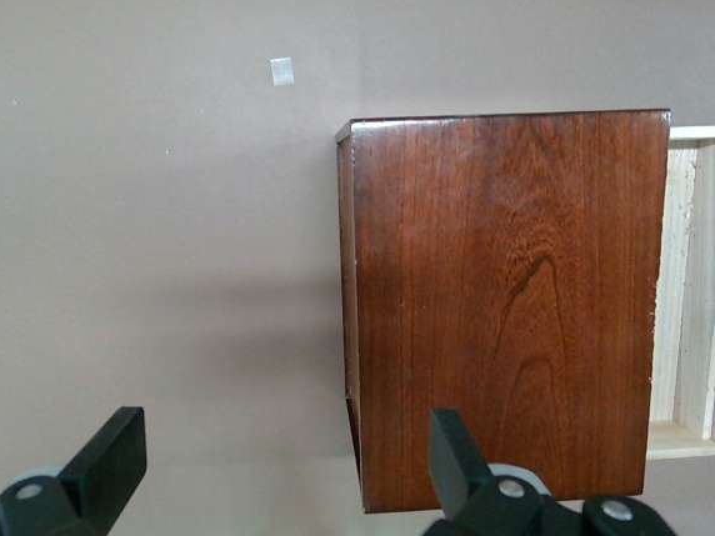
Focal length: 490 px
> would 10 cm of forward travel leave the gripper short of the wooden box at (499,235)
Answer yes or no.
Yes
> What side-to-side motion aligns the claw with the wooden box at (499,235) (centimetres)? Answer in a sentence.
My estimate is 15.7 cm right.
> Per the end effector's camera, does it need to go up or down to point at the wooden box at (499,235)? Answer in a sentence.
The answer is up.
